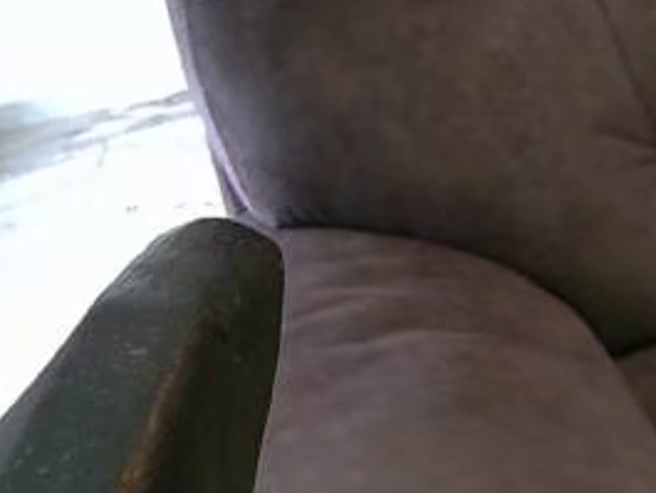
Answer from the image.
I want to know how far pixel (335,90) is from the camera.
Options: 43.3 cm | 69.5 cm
69.5 cm
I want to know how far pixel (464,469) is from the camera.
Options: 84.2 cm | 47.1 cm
47.1 cm
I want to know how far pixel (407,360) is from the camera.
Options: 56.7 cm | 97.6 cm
56.7 cm
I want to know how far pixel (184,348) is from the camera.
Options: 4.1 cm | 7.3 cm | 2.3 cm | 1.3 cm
7.3 cm
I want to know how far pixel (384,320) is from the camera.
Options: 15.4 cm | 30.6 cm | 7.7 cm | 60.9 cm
60.9 cm
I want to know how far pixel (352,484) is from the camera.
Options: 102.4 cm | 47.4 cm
47.4 cm
